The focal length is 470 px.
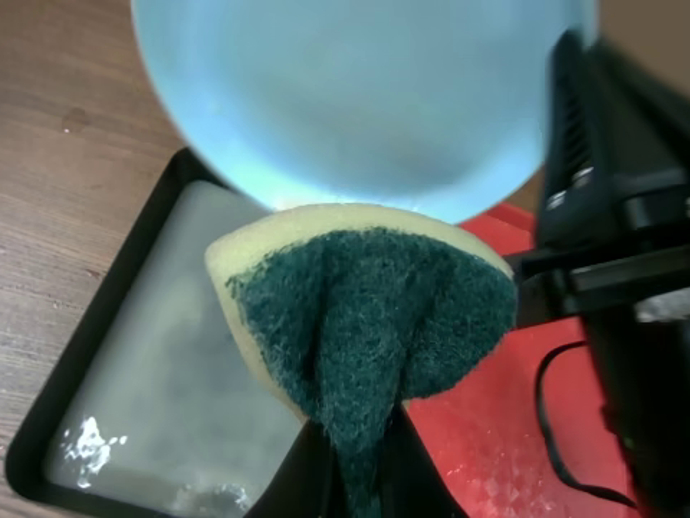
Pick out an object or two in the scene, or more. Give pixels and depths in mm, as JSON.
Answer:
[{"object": "sponge", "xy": [368, 308], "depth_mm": 78}, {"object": "plate", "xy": [361, 101], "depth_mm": 227}, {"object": "grey tray", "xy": [147, 389], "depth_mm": 338}]

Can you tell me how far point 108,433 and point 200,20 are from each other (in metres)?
0.268

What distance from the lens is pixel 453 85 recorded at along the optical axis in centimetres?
21.0

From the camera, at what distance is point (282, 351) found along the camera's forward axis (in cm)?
7.8

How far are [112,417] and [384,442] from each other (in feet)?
1.009

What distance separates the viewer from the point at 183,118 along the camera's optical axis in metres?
0.229

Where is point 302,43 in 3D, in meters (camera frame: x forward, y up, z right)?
(0.211, 0.097, -0.019)

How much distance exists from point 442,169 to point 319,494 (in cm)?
18.2

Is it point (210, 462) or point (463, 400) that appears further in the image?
point (463, 400)

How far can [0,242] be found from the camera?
13.92 inches

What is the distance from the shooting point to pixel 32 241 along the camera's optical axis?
0.361m

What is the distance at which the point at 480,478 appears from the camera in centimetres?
37.7

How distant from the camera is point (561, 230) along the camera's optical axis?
6.00 inches

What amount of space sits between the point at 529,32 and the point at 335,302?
0.161 meters

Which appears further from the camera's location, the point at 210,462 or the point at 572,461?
the point at 572,461

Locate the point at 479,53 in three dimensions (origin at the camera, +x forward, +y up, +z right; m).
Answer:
(0.198, 0.088, 0.058)

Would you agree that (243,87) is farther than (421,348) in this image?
Yes

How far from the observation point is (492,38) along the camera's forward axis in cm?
19.2
